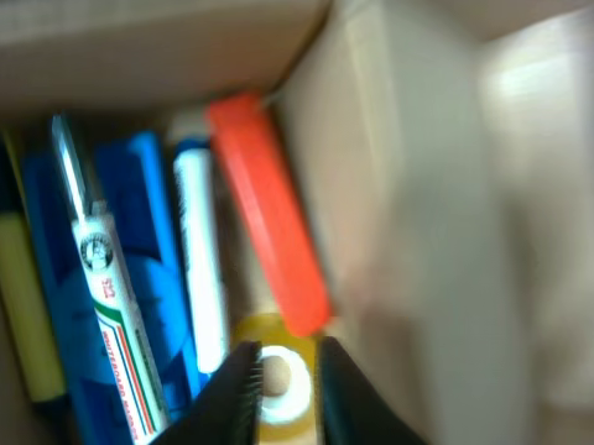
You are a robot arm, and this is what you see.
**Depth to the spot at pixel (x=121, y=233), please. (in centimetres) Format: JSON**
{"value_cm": 16}

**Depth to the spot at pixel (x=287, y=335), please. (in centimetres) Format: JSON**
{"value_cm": 19}

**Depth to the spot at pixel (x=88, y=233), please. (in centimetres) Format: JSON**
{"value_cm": 14}

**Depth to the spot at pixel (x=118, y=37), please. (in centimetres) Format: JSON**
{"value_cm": 9}

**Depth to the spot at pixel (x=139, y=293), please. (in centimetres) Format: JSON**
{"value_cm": 16}

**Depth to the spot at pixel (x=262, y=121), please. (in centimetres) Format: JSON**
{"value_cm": 17}

